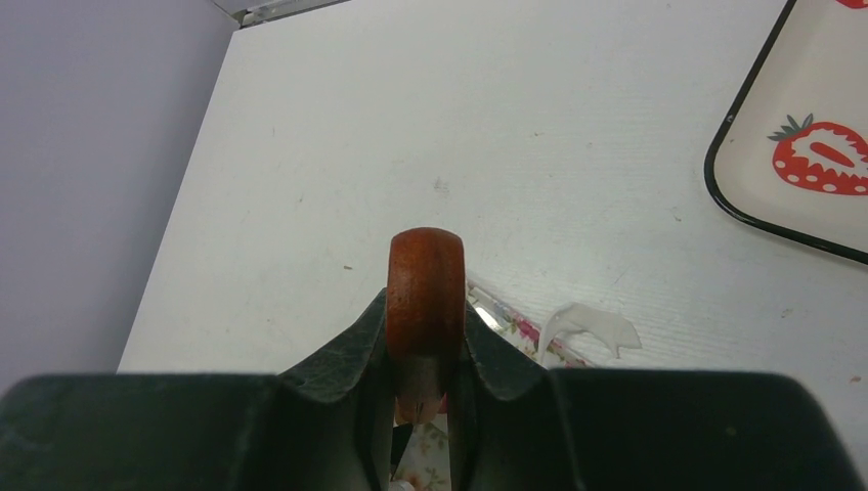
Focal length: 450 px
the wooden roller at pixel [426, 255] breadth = 1.6 cm
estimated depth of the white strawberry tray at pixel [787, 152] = 29.0 cm
